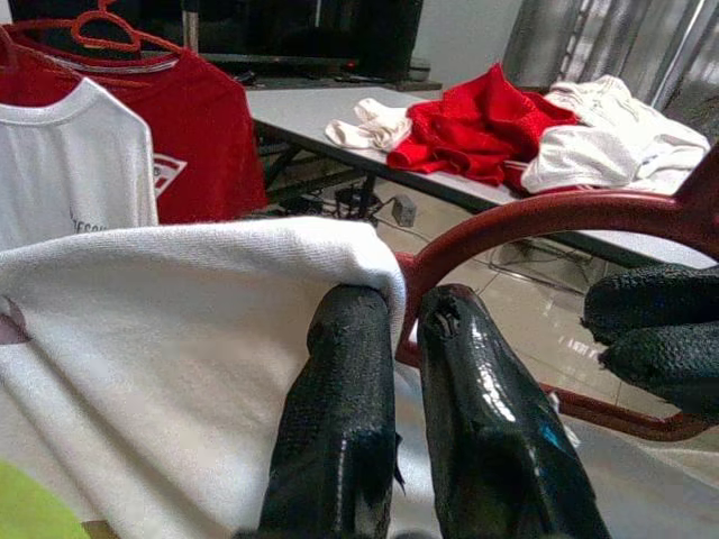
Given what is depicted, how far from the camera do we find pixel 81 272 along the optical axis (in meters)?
0.11

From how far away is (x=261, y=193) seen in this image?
27.66 inches

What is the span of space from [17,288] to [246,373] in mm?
69

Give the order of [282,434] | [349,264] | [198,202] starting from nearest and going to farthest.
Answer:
[282,434] < [349,264] < [198,202]

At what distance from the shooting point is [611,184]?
0.60 m

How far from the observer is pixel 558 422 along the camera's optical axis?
0.211ft

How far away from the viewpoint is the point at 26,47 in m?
0.48

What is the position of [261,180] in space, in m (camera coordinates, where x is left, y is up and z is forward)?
(0.161, 0.144, 0.696)

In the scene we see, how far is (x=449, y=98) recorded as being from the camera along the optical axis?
29.39 inches

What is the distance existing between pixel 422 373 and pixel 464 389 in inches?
0.65

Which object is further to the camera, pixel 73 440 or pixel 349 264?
pixel 73 440

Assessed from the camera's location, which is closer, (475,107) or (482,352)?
(482,352)

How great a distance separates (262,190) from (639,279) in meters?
0.65

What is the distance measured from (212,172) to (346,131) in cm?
21.1

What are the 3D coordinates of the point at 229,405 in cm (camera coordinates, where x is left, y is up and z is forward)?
(3.6, -3.5, 11.9)

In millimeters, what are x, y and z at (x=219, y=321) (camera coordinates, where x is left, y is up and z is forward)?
(35, -11, 108)

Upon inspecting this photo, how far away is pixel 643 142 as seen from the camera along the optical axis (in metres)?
0.64

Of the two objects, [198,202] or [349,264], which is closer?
[349,264]

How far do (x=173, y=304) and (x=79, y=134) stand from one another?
525 millimetres

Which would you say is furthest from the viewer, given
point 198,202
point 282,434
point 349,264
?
point 198,202

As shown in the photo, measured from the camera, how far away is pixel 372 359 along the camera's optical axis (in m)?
0.07

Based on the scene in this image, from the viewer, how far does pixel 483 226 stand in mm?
107

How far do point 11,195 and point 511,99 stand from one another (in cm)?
68.9
